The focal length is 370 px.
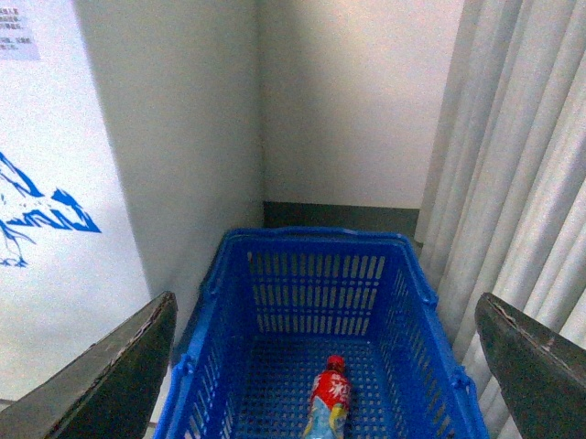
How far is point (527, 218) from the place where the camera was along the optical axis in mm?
412

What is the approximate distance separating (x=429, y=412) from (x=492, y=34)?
0.506m

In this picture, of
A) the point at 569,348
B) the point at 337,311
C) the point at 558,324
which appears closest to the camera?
the point at 569,348

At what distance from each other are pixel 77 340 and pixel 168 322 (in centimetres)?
44.5

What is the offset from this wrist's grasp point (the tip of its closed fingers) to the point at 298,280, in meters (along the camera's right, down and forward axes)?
(0.001, 0.082, 0.572)

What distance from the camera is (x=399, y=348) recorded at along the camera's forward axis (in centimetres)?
58.8

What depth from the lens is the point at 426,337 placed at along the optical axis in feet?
1.546

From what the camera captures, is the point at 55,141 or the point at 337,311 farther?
the point at 337,311

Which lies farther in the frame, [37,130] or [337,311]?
[337,311]

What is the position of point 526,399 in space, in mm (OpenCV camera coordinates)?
(52, 40, 81)

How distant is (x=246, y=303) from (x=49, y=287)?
344 mm

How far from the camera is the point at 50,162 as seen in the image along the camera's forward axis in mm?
309

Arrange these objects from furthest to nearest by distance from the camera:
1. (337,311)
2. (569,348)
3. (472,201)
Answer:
1. (337,311)
2. (472,201)
3. (569,348)

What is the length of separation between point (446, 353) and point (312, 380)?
292 mm

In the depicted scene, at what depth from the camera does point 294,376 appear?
0.652 metres

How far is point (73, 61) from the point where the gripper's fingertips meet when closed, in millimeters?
259

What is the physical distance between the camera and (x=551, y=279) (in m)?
0.367

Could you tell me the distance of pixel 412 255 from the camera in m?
0.572

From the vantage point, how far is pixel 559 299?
358 millimetres

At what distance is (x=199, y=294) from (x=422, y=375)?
0.328 meters

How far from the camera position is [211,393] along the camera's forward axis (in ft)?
1.553

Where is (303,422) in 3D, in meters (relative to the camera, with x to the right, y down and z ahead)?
(0.016, 0.321, 0.582)

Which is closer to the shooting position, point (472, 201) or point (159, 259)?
point (159, 259)

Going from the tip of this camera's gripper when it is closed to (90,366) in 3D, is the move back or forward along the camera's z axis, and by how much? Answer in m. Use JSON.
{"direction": "back", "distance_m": 0.030}

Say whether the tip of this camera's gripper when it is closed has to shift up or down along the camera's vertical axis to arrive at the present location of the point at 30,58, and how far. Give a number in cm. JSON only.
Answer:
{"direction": "up", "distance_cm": 13.8}

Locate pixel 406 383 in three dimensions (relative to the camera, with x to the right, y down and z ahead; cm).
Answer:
(17.0, 24.2, 54.9)

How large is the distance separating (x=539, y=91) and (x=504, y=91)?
0.093 metres
